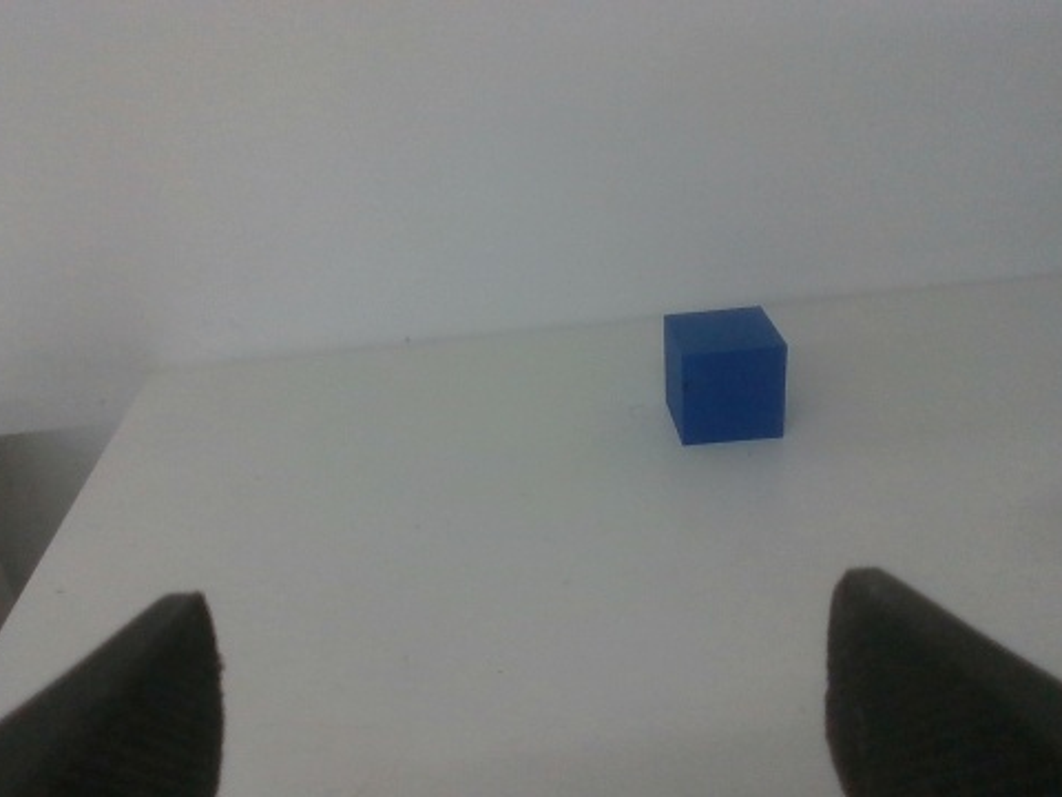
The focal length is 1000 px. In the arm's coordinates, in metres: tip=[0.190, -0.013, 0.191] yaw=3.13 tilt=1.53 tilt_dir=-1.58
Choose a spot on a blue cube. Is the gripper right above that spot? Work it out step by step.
Blue cube: at (724, 344)
Going straight down, the gripper lands: below the image
Offset right in the image ≈ 0.098 m
Offset up in the image ≈ 0.351 m
Image right, in the arm's axes = (cos(yaw), sin(yaw)) = (cos(3.13), sin(3.13)) = (-1.000, 0.012)
Image up, in the arm's axes = (-sin(yaw), cos(yaw)) = (-0.012, -1.000)
Move = offset right · image right + offset up · image up = 0.098 · (-1.000, 0.012) + 0.351 · (-0.012, -1.000) = (-0.102, -0.350) m
Target = tip + move = (0.190, -0.013) + (-0.102, -0.350) = (0.088, -0.363) m
Length of the move = √((-0.102)² + (-0.350)²) = 0.365 m
Lined up (within 0.02 m)? 0.365 ≥ 0.02, so no
